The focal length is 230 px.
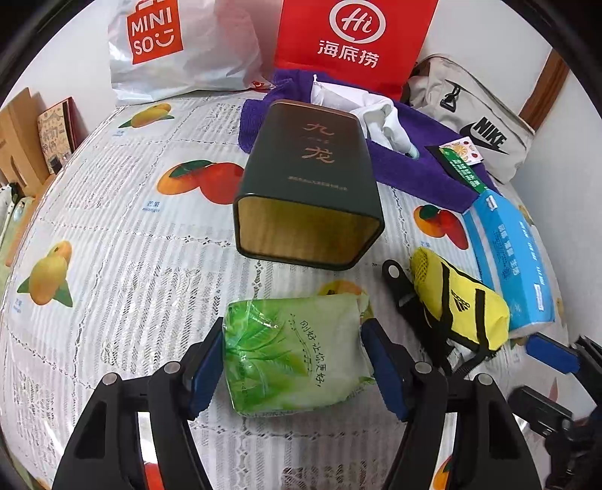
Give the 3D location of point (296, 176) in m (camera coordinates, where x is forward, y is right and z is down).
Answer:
(0.112, 0.000, -0.043)

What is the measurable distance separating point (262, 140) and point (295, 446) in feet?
0.595

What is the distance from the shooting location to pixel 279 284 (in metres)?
0.151

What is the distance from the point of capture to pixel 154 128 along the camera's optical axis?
209 millimetres

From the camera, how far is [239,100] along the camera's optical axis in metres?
0.264

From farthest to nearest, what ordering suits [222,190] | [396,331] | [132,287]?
1. [222,190]
2. [396,331]
3. [132,287]

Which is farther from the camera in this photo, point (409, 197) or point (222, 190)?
point (409, 197)

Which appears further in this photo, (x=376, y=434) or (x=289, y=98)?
(x=289, y=98)

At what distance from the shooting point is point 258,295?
5.68 inches

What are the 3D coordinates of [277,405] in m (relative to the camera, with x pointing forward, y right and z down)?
(0.090, -0.009, 0.065)

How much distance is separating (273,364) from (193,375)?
3.8 centimetres

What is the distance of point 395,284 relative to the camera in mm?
162

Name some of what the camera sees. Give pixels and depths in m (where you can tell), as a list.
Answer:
- white Miniso bag (173,45)
- yellow pouch (459,302): 0.151 m
- fruit-print tablecloth (113,234): 0.142 m
- green tissue pack (294,351): 0.100 m
- beige Nike bag (478,124)
- dark green tin (309,189): 0.110 m

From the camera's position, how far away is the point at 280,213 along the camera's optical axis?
114 mm

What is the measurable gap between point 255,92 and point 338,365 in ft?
1.213

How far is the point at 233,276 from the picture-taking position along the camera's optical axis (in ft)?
0.484

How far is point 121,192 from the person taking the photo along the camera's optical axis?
16.1 cm

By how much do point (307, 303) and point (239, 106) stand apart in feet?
0.932
